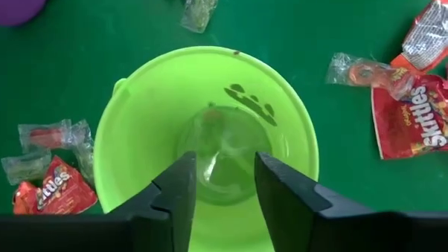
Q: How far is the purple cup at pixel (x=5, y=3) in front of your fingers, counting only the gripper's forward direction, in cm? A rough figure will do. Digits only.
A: 22
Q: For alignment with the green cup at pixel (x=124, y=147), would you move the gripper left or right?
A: left
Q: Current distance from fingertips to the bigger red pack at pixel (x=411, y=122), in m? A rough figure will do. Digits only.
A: 0.21
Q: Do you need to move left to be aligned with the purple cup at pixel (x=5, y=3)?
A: yes
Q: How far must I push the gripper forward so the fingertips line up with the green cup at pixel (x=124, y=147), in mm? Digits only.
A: 77
